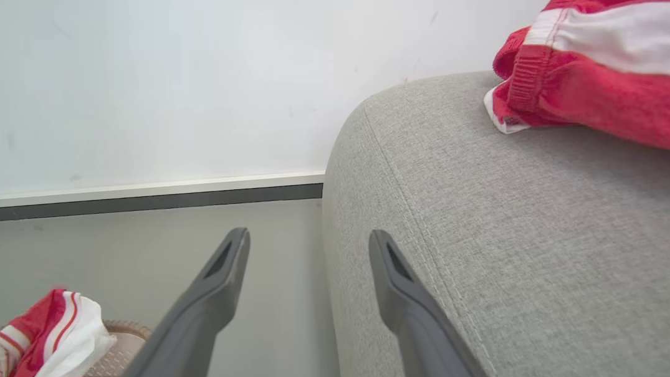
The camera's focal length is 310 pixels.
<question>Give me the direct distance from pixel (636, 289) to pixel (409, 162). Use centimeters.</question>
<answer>13.6 cm</answer>
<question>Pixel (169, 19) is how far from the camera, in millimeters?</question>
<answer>462 mm</answer>
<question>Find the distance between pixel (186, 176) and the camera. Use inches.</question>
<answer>24.5 in</answer>
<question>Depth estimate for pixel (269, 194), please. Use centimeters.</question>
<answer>66.9 cm</answer>
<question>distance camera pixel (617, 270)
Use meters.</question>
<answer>0.126 m</answer>
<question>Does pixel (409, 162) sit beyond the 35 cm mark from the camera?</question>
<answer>no</answer>
